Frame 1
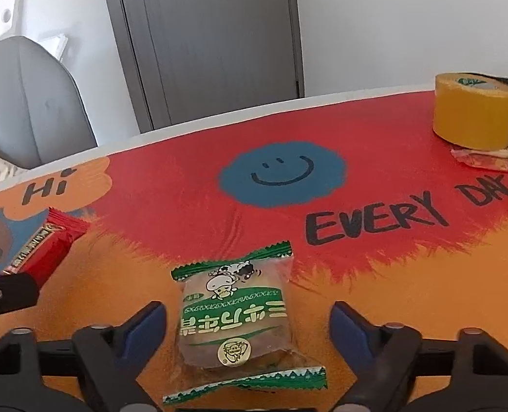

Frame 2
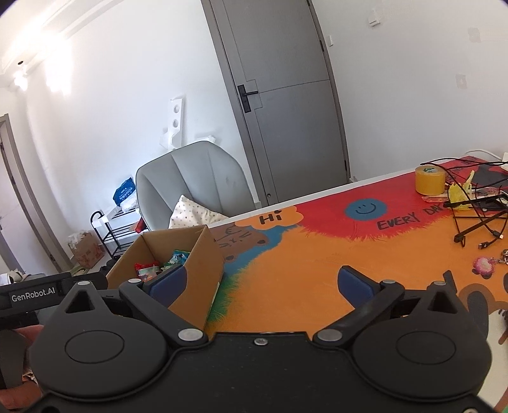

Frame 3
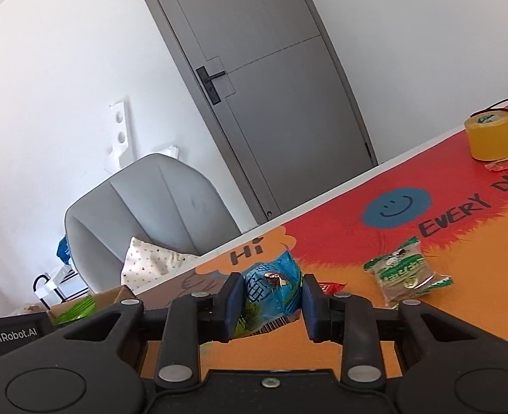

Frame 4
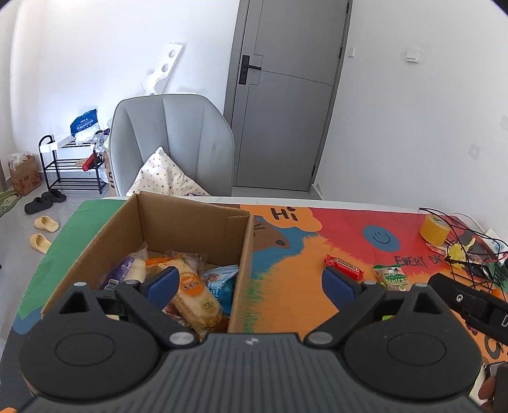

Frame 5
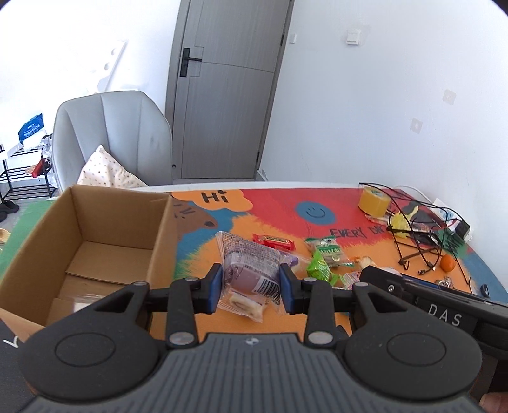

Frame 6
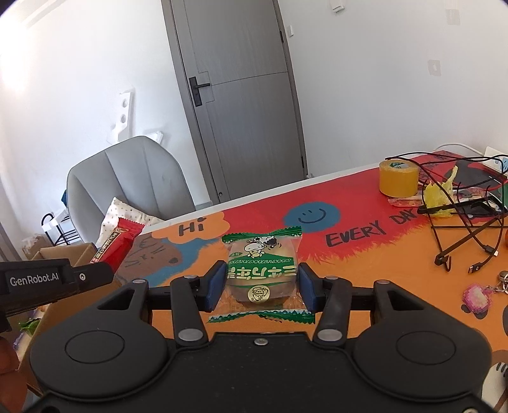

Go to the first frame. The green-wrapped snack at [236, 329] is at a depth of 13.4 centimetres.
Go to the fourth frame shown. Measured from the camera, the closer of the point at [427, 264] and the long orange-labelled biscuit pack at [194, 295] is the long orange-labelled biscuit pack at [194, 295].
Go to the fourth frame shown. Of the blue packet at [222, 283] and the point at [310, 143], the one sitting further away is the point at [310, 143].
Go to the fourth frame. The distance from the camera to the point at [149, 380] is 4.1 centimetres.
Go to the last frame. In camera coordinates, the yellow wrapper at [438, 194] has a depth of 29.7 centimetres.
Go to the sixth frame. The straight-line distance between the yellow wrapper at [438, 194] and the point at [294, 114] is 161.8 centimetres.
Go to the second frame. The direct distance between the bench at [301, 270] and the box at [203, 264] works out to 15.4 centimetres.
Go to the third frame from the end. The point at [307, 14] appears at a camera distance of 124.7 centimetres.
